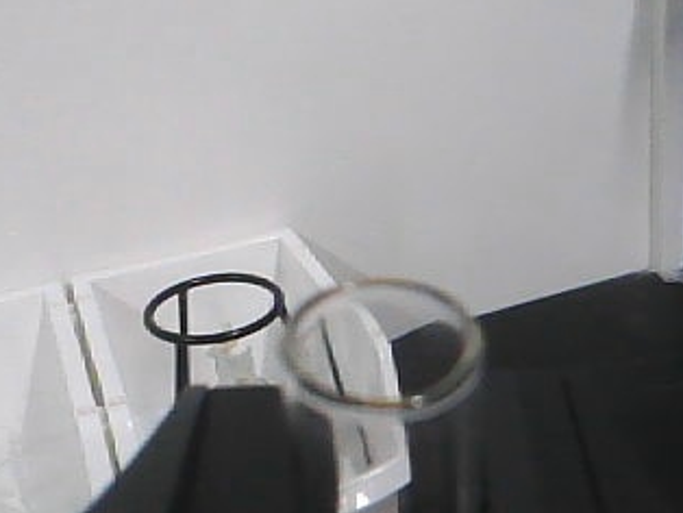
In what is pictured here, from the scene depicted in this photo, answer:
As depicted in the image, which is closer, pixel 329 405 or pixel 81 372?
pixel 329 405

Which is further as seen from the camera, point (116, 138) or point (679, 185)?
point (679, 185)

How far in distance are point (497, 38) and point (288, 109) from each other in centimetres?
16.6

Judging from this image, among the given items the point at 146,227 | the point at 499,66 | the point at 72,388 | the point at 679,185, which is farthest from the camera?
the point at 679,185

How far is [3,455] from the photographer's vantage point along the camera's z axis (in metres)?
0.710

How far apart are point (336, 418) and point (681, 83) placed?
788mm

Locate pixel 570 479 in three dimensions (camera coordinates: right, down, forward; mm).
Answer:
(20, 20, 95)

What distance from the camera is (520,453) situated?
0.098 metres

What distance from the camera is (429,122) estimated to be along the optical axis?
782 mm

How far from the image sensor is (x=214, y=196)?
0.745 m

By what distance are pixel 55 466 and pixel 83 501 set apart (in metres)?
0.070

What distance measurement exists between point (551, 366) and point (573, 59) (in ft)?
0.762

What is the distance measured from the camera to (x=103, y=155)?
70.6 centimetres

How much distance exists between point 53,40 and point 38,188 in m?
0.097

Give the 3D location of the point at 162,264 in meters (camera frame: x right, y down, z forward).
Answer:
(-0.122, 0.005, 0.745)

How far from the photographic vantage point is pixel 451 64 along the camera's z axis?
30.35 inches

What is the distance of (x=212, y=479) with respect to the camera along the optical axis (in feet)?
0.322

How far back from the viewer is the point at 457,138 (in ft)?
2.609

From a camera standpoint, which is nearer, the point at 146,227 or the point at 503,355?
the point at 146,227

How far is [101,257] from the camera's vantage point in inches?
28.84

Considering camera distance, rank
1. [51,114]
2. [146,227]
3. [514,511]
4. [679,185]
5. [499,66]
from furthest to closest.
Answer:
[679,185] → [499,66] → [146,227] → [51,114] → [514,511]

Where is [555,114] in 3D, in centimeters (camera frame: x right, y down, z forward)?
(16.6, -10.9, 81.8)

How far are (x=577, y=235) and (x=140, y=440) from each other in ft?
1.407
